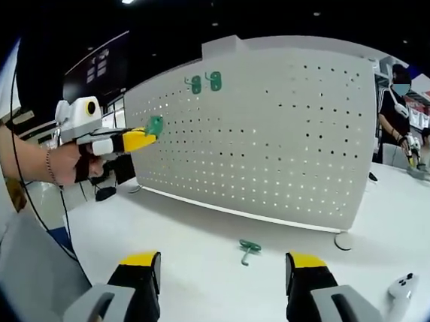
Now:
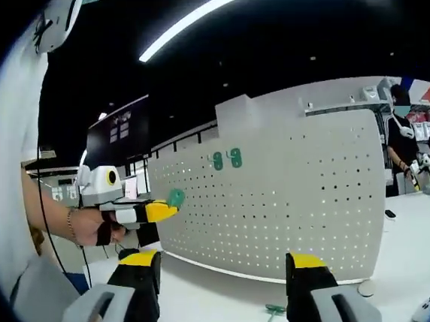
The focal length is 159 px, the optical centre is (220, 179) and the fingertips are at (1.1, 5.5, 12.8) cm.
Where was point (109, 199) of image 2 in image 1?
[87, 131]
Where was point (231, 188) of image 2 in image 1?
[209, 113]
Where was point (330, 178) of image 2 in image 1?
[316, 126]
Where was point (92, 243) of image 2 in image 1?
[71, 180]
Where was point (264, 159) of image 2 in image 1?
[246, 85]
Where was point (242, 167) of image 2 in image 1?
[221, 91]
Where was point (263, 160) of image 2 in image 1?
[245, 86]
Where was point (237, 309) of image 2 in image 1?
[212, 244]
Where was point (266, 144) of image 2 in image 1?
[249, 70]
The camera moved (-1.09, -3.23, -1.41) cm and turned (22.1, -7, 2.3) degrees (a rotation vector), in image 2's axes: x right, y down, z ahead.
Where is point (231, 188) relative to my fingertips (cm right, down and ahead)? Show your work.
Same point in image 1: (209, 113)
Lens distortion: too large to triangulate
Depth ≈ 37.6 cm
Right of the camera = (x - centre x) × depth / focal length = (231 - 220) × 37.6 / 159 = 2.6 cm
Down from the camera = (y - centre y) × depth / focal length = (188 - 179) × 37.6 / 159 = 2.1 cm
From the fingertips = (right, down, depth) - fingertips = (2.6, 2.1, 37.6) - (1.1, 5.5, 12.8) = (1.5, -3.4, 24.8) cm
Between the fingers? no
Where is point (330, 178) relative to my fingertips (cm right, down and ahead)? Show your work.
Same point in image 1: (316, 126)
Lens distortion: too large to triangulate
Depth ≈ 24.9 cm
Right of the camera ≈ 20.8 cm
Down from the camera ≈ -0.2 cm
From the fingertips = (right, down, depth) - fingertips = (20.8, -0.2, 24.9) - (1.1, 5.5, 12.8) = (19.7, -5.7, 12.1) cm
Between the fingers? no
